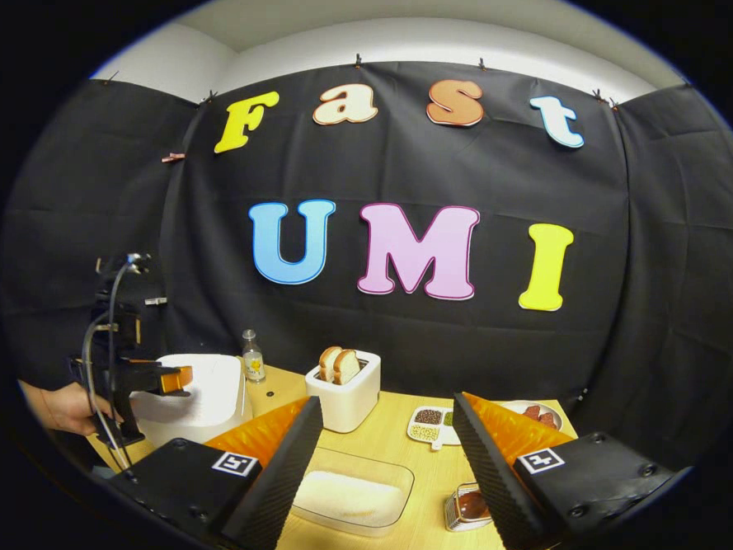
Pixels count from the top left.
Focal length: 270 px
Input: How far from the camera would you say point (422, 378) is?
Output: ~795 millimeters
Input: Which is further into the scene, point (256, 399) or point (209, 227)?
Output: point (209, 227)
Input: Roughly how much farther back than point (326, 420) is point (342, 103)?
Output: ~265 millimeters
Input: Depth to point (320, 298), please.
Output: ~870 millimeters
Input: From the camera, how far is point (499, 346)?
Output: ~724 millimeters
